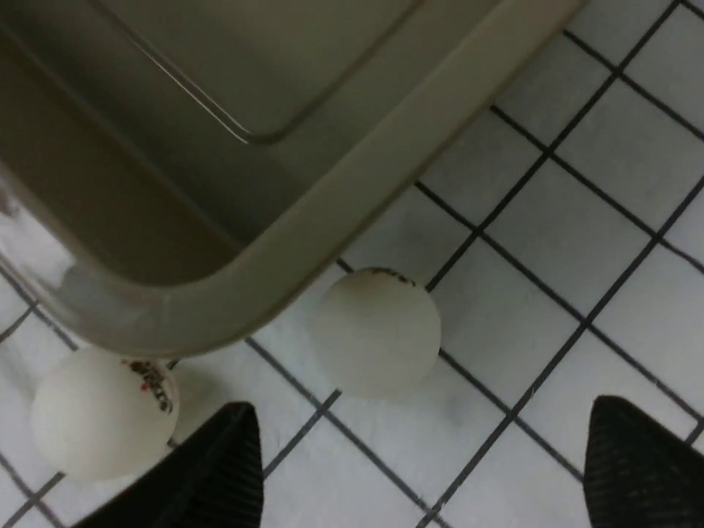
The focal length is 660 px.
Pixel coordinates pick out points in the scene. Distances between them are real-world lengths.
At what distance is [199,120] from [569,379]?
6.70 inches

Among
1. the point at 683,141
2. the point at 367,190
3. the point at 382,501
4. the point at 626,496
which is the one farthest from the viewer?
the point at 683,141

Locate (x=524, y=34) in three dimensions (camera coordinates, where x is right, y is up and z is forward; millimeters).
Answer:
(40, 53, 154)

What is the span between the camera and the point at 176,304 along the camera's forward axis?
5.76 inches

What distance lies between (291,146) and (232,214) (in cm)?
3.3

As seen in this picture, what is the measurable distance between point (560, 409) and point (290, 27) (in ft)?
0.587

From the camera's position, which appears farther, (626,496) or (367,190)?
(367,190)

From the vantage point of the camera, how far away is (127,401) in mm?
230

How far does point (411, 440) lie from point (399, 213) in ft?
0.292

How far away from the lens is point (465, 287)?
0.259 meters

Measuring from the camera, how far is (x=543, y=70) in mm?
282

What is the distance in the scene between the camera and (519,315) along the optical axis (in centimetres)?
25.5

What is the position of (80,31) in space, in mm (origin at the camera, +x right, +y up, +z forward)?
(-104, 90, 269)

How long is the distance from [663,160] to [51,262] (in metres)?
0.232

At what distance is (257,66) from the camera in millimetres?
259

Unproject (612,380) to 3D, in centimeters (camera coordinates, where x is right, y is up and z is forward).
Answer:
(9.9, -4.4, 24.7)

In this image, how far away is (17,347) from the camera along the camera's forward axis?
0.256 meters

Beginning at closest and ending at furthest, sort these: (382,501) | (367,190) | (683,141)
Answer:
1. (367,190)
2. (382,501)
3. (683,141)

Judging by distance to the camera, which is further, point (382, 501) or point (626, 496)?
point (382, 501)

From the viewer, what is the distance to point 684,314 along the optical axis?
9.93 inches

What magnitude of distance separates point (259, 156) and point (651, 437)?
184 millimetres

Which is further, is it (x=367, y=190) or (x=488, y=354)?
(x=488, y=354)

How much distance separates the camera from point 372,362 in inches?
9.05
